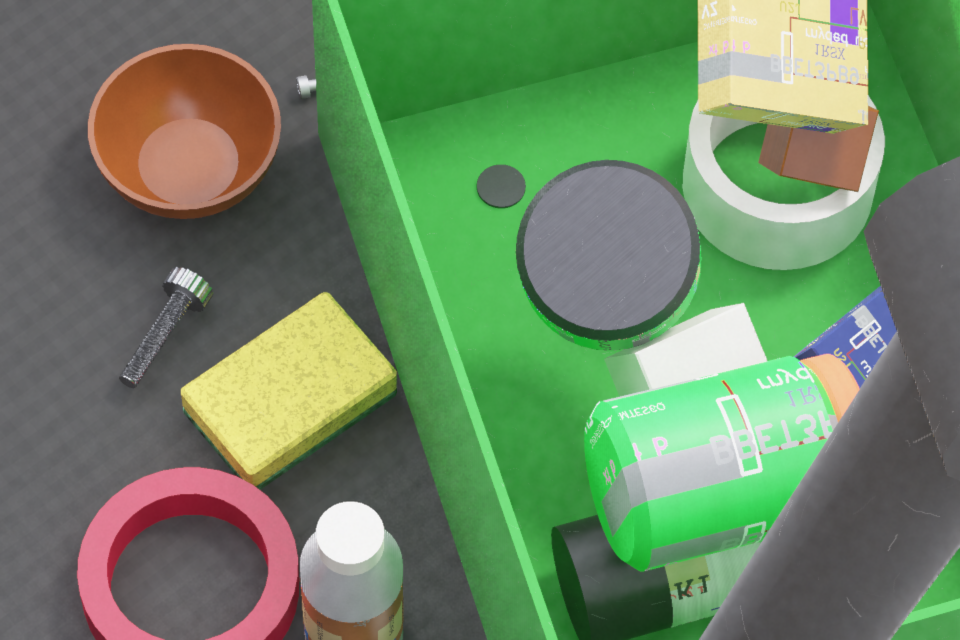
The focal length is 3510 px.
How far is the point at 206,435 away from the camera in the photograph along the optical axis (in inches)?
66.92

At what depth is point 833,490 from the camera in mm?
1089

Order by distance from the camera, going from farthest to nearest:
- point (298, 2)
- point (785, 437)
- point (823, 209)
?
point (298, 2), point (823, 209), point (785, 437)

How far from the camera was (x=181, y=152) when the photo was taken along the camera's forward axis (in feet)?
5.823

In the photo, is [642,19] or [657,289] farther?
[642,19]

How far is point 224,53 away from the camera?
1.761 meters

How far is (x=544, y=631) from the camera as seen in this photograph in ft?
4.848

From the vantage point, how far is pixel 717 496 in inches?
60.61

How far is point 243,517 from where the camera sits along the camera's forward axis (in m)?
1.666

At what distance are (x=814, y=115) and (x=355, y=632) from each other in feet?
1.065

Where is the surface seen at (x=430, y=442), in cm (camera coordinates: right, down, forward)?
(-2.4, 5.8, 167.3)

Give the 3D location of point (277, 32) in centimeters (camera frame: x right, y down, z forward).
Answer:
(-10.5, -14.9, 181.4)

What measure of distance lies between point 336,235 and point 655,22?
7.70 inches

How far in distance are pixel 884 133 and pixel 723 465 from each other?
1.024 feet

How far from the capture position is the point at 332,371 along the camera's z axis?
5.564 feet

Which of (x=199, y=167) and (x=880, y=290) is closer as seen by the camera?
(x=880, y=290)

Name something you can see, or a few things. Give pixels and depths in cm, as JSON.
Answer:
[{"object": "coin", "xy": [501, 186], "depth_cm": 176.8}, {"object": "bolt", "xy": [181, 300], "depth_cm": 172.3}]

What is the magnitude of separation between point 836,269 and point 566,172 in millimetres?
194
